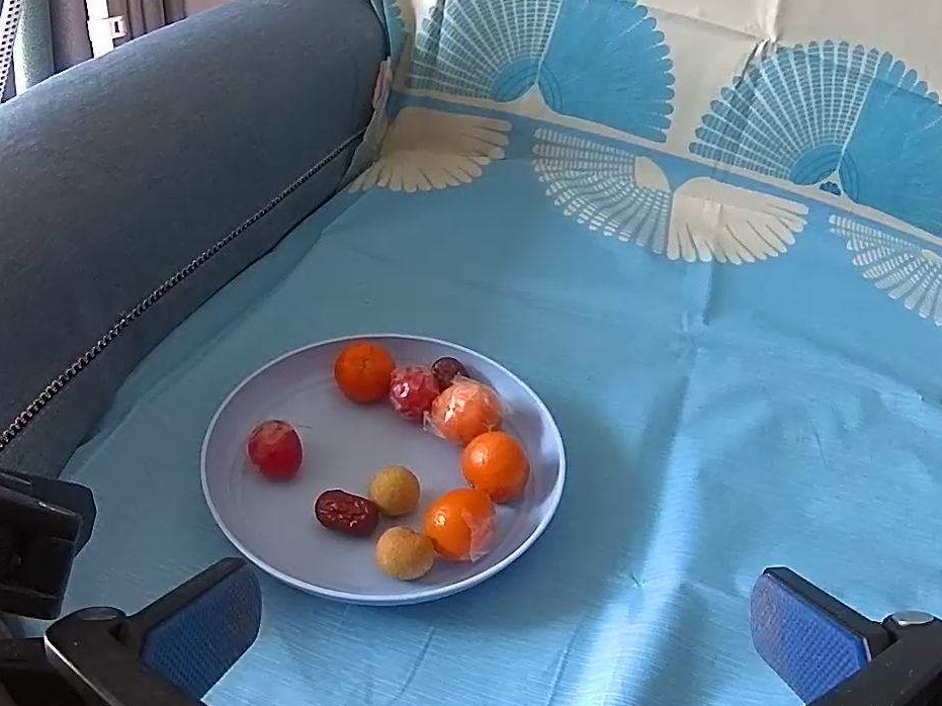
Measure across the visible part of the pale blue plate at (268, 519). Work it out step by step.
Actual size ≈ 19.7 cm
Opposite edges: (200, 469), (565, 469)
Size in the image = 565 - 200 = 365 px
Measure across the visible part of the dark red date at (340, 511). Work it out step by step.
Actual size ≈ 3.4 cm
Opposite edges: (314, 504), (378, 522)
Size in the image = sqrt((378 - 314)^2 + (522 - 504)^2) = 66 px
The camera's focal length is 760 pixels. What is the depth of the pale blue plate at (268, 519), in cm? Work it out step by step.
Depth = focal length * actual size / size in the image = 760 * 19.7 / 365 = 41.0 cm
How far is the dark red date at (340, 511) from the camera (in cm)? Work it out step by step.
Depth = focal length * actual size / size in the image = 760 * 3.4 / 66 = 39.2 cm
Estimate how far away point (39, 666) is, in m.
0.076
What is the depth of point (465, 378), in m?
0.467
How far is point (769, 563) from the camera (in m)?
0.387
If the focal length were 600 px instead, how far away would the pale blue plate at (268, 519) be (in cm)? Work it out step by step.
Depth = focal length * actual size / size in the image = 600 * 19.7 / 365 = 32.4 cm
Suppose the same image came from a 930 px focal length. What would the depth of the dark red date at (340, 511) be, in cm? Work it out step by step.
Depth = focal length * actual size / size in the image = 930 * 3.4 / 66 = 47.9 cm
